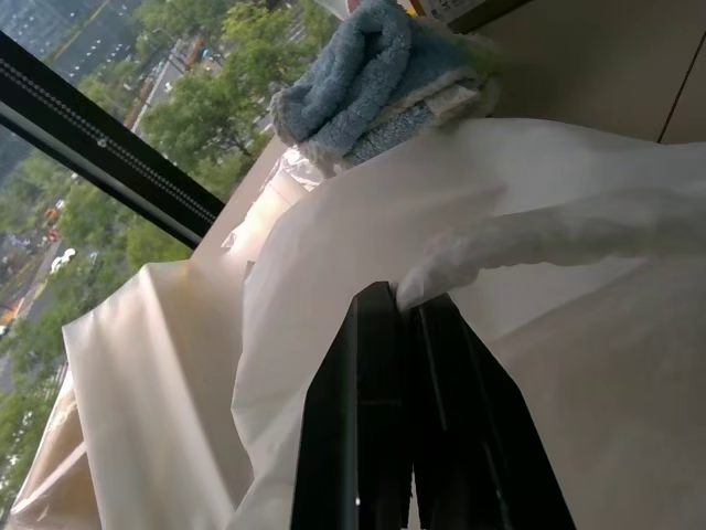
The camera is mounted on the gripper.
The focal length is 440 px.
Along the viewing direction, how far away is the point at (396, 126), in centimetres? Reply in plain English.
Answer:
The point at (396, 126) has a depth from the camera of 27.4 centimetres.
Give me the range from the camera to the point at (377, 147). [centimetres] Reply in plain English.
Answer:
Along the camera's viewing axis, the point at (377, 147) is 28.1 centimetres out.
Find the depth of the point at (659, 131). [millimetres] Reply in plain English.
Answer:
The point at (659, 131) is at a depth of 211 millimetres.
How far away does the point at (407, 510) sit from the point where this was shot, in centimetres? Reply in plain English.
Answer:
The z-distance from the camera to the point at (407, 510) is 6.3 centimetres.
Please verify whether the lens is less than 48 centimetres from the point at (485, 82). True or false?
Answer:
True
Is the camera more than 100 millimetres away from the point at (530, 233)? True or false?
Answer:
False
